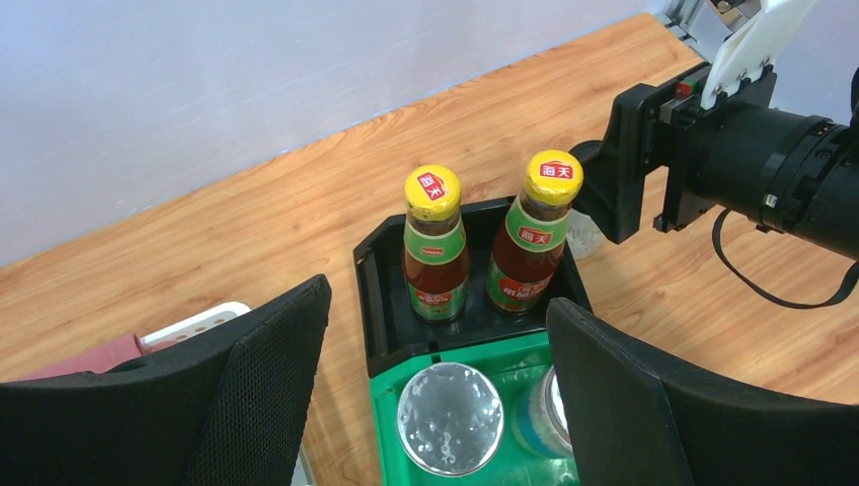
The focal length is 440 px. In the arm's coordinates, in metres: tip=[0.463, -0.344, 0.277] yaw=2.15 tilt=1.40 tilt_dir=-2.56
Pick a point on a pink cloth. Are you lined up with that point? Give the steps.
Pink cloth: pixel (121, 349)
Spot straight below the gripper: (441, 376)
Gap right in the picture ≈ -0.229 m
Gap up in the picture ≈ 0.029 m
Picture right, in the arm's axes = (cos(yaw), sin(yaw)) = (cos(2.15), sin(2.15)) = (-0.547, 0.837)
Picture up, in the arm's axes = (-sin(yaw), cos(yaw)) = (-0.837, -0.547)
Move = gap right × picture right + gap up × picture up = -0.229 × (-0.547, 0.837) + 0.029 × (-0.837, -0.547) = (0.101, -0.208) m
Target = tip + move = (0.463, -0.344) + (0.101, -0.208) = (0.564, -0.552) m
Length of the move = √(0.101² + (-0.208)²) = 0.231 m
Lined up (within 0.02 m)? 0.231 ≥ 0.02, so no
